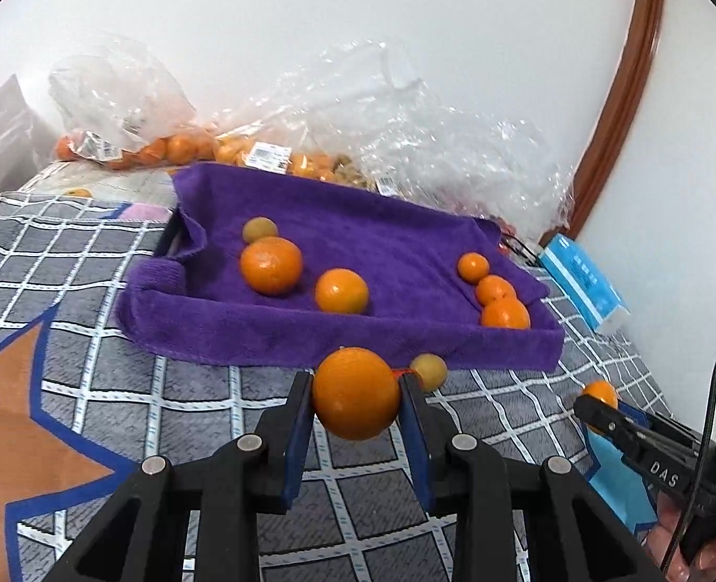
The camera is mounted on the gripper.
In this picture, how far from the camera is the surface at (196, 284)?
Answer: Approximately 18.9 cm.
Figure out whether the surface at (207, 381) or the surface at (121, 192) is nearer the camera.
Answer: The surface at (207, 381).
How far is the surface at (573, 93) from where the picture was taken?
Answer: Approximately 47.1 cm.
